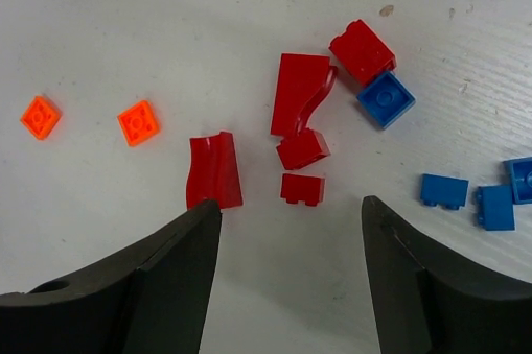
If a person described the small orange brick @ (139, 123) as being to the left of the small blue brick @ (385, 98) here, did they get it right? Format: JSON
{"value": "yes"}

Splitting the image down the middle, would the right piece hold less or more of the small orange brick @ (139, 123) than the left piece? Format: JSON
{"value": "less"}

